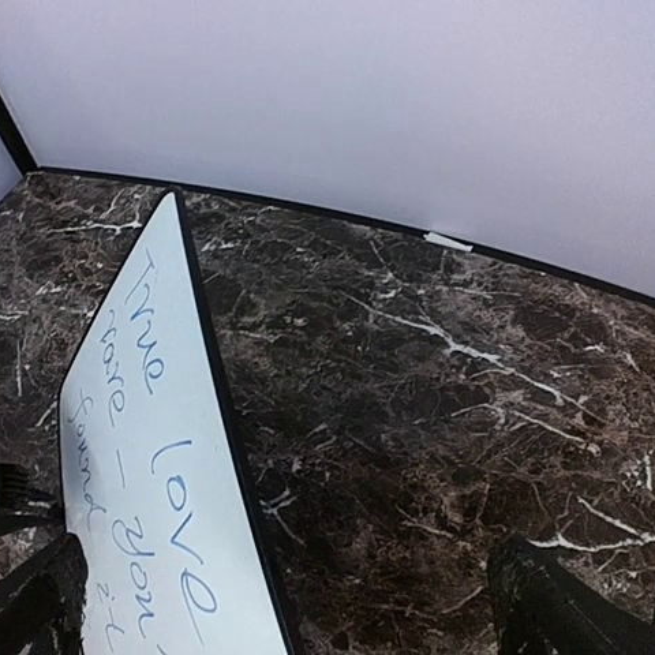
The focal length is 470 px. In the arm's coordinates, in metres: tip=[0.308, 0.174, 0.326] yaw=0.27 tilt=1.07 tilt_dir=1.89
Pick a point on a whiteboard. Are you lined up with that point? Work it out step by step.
Whiteboard: at (179, 583)
Going straight down, the gripper lands at: (321, 604)
Offset right in the image ≈ -0.068 m
Offset up in the image ≈ 0.004 m
Image right, in the arm's axes = (cos(yaw), sin(yaw)) = (cos(0.27), sin(0.27)) = (0.964, 0.267)
Image up, in the arm's axes = (-sin(yaw), cos(yaw)) = (-0.267, 0.964)
Move = offset right × image right + offset up × image up = -0.068 × (0.964, 0.267) + 0.004 × (-0.267, 0.964) = (-0.067, -0.014) m
Goal = tip + move = (0.308, 0.174) + (-0.067, -0.014) = (0.241, 0.160) m
Length of the move = √((-0.067)² + (-0.014)²) = 0.068 m
Lined up (within 0.02 m)? 0.068 ≥ 0.02, so no
